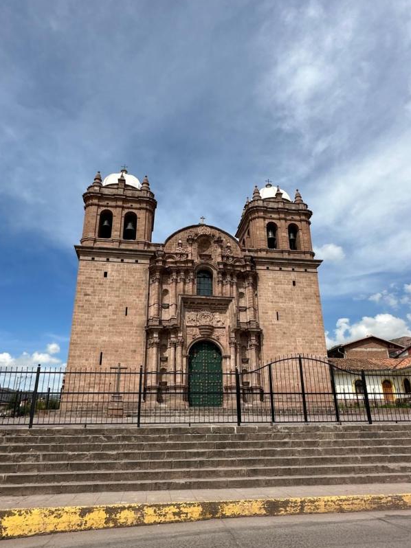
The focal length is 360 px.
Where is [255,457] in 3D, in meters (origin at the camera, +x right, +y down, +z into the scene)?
(1.09, 4.03, 7.84)

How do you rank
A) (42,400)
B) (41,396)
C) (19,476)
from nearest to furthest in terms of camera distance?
(19,476), (41,396), (42,400)

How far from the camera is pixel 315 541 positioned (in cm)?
437

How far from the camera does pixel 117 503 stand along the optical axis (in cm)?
553

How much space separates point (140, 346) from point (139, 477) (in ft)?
40.3

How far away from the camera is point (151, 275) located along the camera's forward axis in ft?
68.8

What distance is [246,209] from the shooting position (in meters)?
25.0

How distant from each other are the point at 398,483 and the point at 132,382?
13244mm

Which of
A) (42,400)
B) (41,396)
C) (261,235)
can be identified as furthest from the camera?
(261,235)

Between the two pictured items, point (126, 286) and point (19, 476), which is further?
point (126, 286)

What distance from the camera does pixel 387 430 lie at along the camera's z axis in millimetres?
9329

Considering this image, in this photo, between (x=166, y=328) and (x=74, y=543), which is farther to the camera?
(x=166, y=328)

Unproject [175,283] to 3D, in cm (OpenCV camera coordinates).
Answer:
(-174, 54, 2089)

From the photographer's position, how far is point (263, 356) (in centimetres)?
1996

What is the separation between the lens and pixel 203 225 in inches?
898

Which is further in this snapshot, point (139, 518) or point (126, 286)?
point (126, 286)

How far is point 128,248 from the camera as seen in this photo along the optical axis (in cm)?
2131

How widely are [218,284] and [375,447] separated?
13.8 metres

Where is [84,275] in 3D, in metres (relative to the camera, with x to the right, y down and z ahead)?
(-6.71, 0.10, 20.05)

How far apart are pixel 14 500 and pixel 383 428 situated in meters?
8.55

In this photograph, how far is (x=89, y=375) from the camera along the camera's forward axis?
1752cm

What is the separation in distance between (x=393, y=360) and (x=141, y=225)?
25.2 metres

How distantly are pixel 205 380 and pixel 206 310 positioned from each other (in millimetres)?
3868
